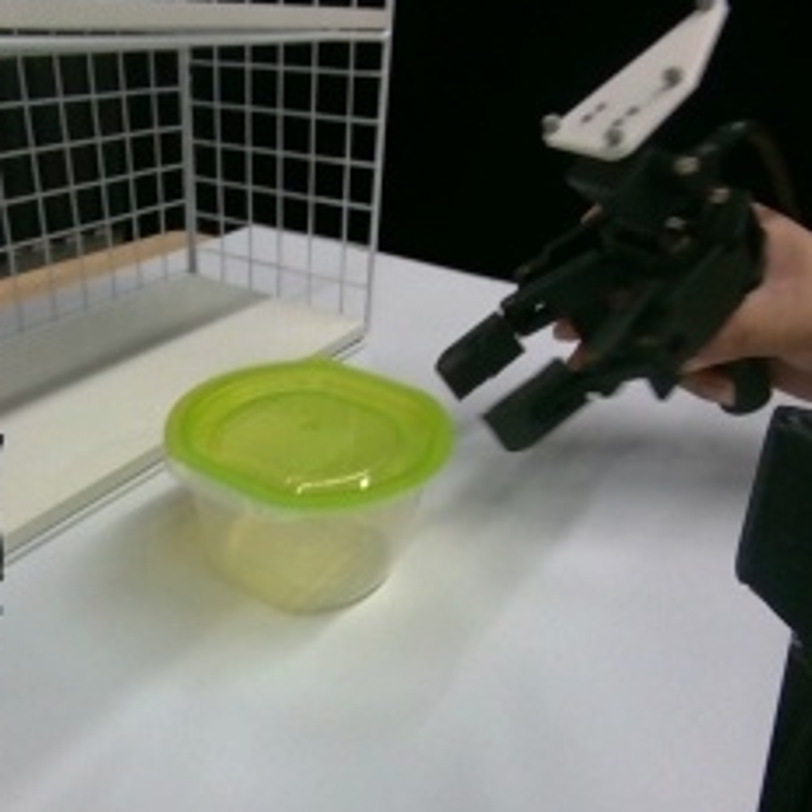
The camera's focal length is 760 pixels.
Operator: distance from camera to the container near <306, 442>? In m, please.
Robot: 0.291
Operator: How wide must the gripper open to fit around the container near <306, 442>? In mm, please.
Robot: 95
